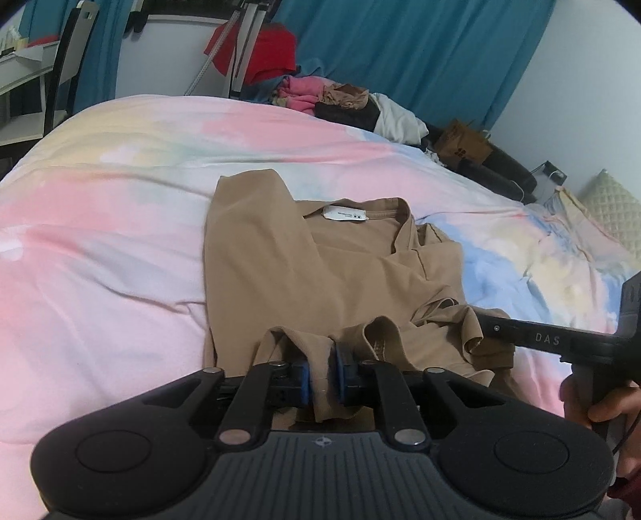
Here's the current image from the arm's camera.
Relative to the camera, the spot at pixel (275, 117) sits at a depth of 17.7 inches.
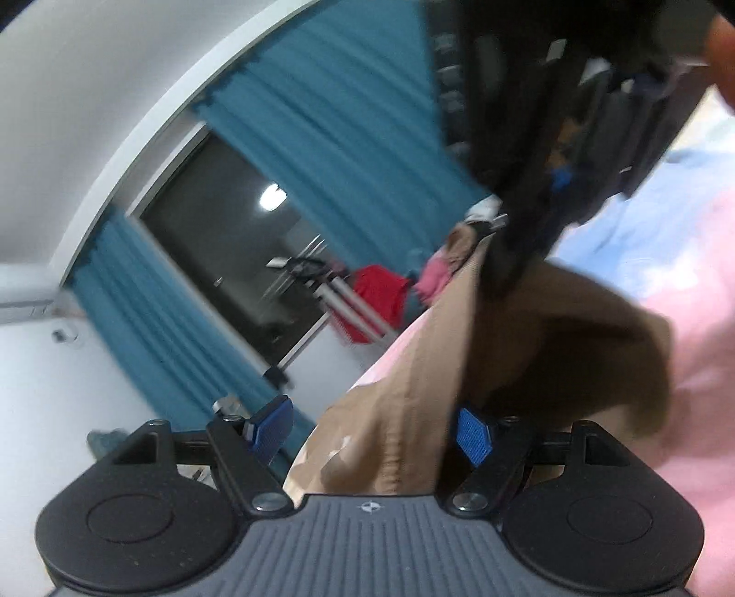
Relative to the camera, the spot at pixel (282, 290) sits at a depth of 77.9 inches.
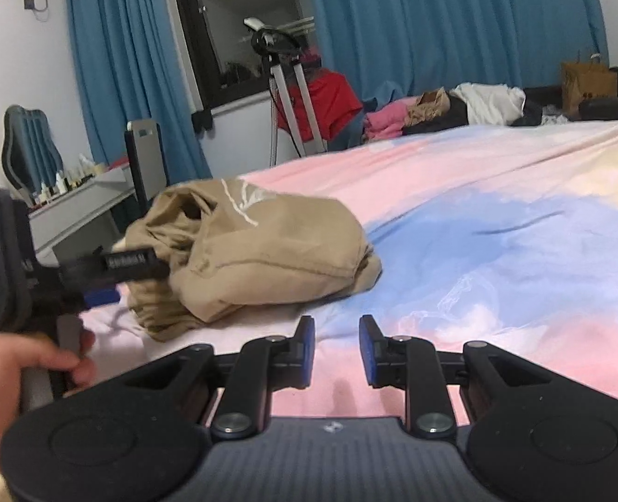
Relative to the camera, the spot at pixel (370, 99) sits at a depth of 59.3 inches.
